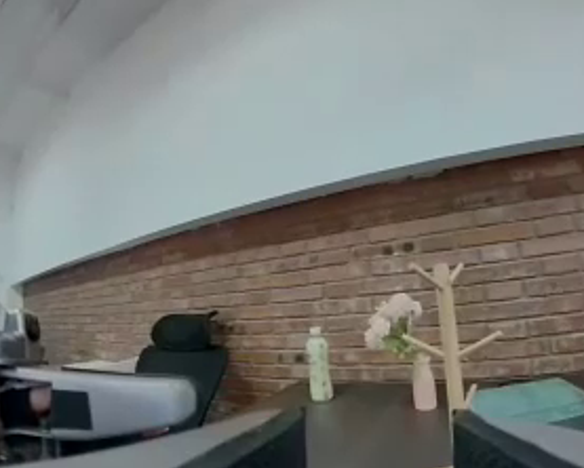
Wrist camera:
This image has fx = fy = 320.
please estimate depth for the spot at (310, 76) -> 114.3cm
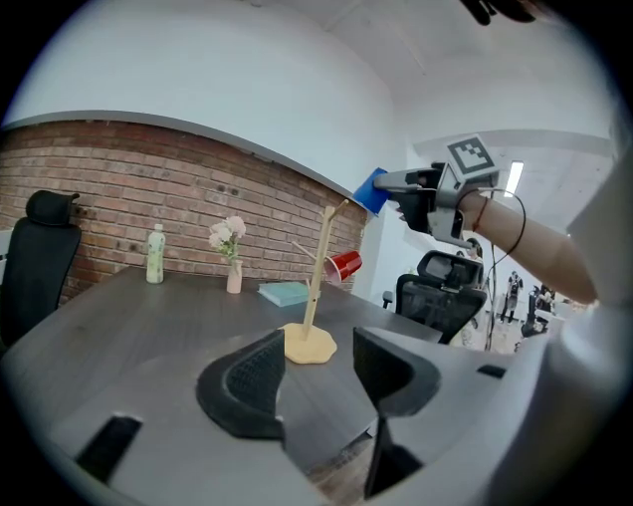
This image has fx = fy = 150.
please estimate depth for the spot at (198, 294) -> 45.1cm
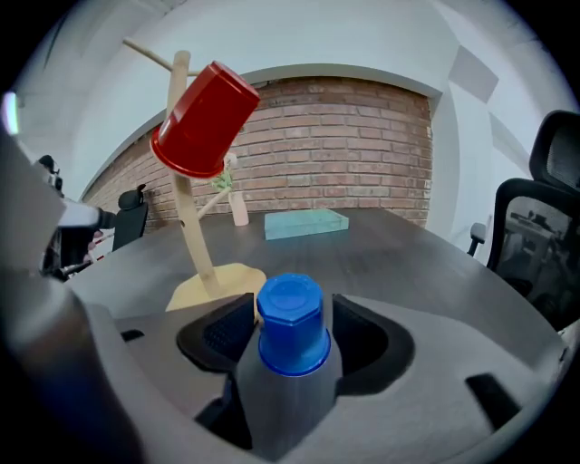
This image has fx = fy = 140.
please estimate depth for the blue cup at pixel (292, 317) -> 7.4cm
